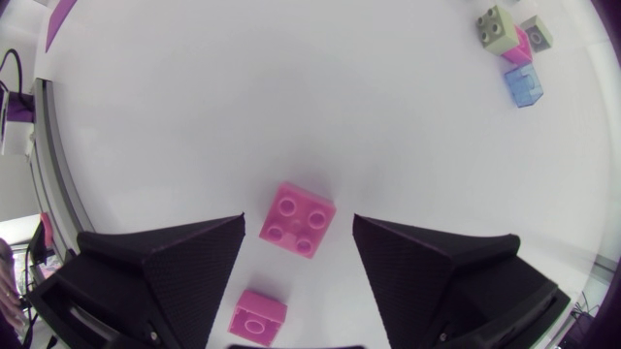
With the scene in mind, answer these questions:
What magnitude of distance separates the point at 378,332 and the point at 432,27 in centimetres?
23.5

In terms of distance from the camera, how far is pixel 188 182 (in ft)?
0.435

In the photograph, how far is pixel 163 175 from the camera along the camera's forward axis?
0.439ft

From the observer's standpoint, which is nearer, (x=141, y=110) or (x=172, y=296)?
(x=172, y=296)

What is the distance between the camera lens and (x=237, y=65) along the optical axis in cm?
12.8

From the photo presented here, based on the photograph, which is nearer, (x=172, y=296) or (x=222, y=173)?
(x=172, y=296)

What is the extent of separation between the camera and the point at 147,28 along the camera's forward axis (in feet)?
0.434

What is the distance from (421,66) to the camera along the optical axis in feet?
0.396

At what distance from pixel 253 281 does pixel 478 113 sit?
19.8cm

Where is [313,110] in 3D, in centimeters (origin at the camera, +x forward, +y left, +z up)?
(12.6, -0.7, 3.1)

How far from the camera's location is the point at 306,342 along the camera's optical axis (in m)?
0.132

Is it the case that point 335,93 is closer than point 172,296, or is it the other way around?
point 172,296

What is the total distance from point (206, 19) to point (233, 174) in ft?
0.389

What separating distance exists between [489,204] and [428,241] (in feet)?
0.408

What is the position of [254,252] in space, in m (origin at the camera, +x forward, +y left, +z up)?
(0.131, 0.030, -0.057)

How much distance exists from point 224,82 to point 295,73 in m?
0.046

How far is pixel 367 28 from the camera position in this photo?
0.122 metres

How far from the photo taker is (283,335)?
133 millimetres

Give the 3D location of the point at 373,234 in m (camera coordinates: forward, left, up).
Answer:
(0.085, -0.029, -0.029)

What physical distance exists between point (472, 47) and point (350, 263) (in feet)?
0.611

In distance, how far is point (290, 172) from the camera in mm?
128
